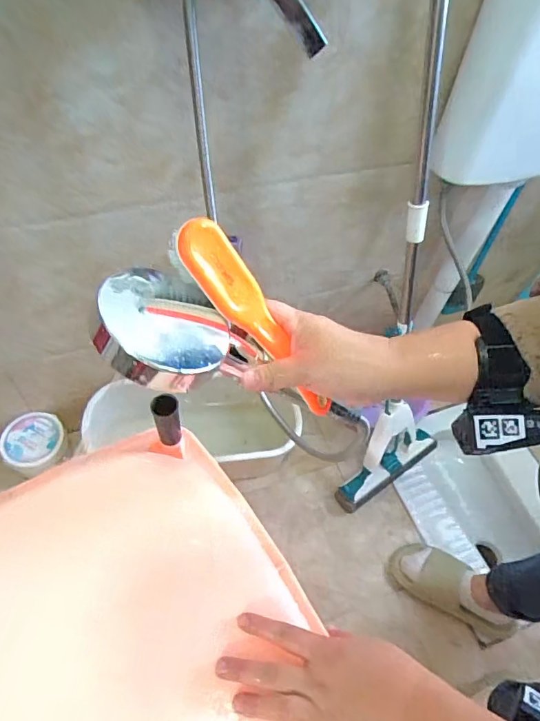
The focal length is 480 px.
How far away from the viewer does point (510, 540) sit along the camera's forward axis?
49.24 inches

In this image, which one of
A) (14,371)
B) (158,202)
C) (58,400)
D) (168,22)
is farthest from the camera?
(58,400)

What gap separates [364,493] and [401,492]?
0.111 meters

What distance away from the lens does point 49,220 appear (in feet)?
2.087

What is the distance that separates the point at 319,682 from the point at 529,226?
1181mm

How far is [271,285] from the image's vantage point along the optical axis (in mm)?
1009

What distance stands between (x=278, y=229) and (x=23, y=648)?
2.339ft

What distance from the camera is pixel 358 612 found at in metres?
1.001

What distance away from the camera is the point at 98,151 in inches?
22.89

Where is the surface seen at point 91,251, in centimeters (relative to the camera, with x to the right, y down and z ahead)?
(-26.5, -16.1, 70.9)

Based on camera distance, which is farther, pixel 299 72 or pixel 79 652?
pixel 299 72

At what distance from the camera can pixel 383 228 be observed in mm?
996

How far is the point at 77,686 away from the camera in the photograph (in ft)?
1.369

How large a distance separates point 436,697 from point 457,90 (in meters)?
0.709

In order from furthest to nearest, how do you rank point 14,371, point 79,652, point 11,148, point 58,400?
point 58,400
point 14,371
point 11,148
point 79,652

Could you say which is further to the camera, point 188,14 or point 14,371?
point 14,371

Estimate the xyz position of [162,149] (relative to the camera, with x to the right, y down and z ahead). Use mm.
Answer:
(-139, -273, 618)

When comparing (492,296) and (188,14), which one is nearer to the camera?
(188,14)

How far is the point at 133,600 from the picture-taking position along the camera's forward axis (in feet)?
1.524

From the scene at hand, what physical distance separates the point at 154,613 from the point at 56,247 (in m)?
0.496

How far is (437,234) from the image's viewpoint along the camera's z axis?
1.011 meters

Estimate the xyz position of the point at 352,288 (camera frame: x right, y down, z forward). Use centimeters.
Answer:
(19.0, -16.6, 110.0)

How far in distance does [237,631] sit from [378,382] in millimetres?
257
